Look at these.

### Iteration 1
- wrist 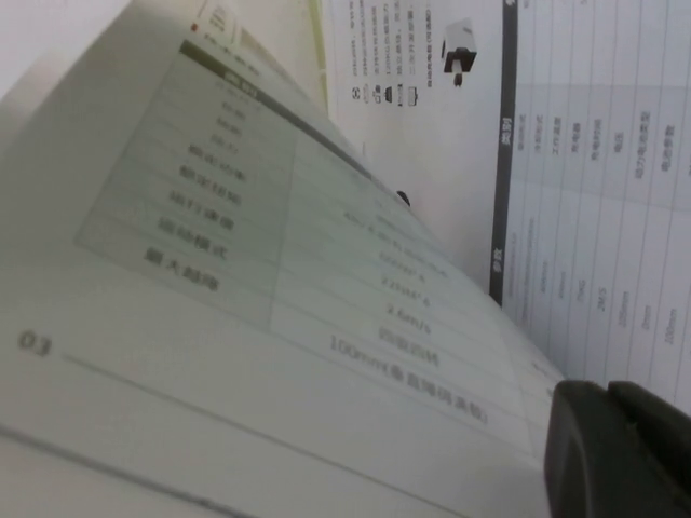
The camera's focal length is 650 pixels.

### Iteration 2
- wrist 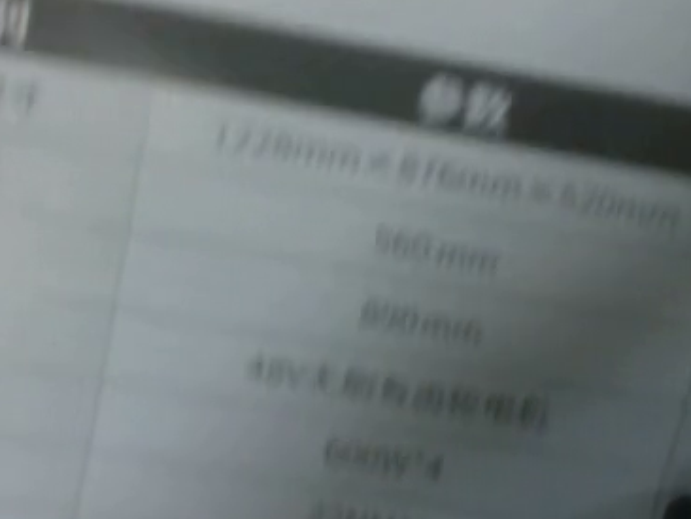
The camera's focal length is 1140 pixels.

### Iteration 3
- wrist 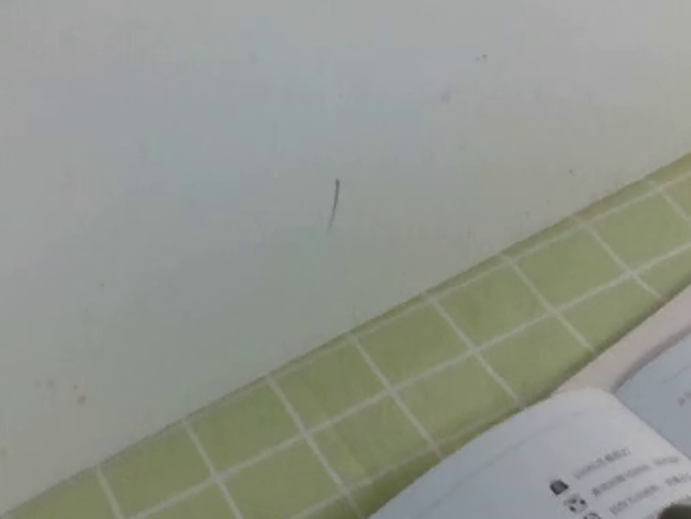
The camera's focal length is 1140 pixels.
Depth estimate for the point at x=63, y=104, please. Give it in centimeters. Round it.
42 centimetres.
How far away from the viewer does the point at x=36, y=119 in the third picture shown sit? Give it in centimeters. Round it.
42 centimetres.
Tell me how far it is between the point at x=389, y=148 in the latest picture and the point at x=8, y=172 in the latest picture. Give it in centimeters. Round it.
18 centimetres.
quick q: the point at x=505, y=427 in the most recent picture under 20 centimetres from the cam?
No.
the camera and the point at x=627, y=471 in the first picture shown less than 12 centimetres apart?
Yes.
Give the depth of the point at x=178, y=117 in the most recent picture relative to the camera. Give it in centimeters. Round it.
45 centimetres.
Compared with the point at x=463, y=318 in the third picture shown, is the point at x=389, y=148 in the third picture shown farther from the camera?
No.
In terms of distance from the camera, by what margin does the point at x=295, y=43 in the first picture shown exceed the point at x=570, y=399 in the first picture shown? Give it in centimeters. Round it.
26 centimetres.
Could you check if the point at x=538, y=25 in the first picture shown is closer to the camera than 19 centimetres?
No.
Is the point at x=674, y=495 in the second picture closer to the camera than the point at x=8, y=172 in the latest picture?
Yes.
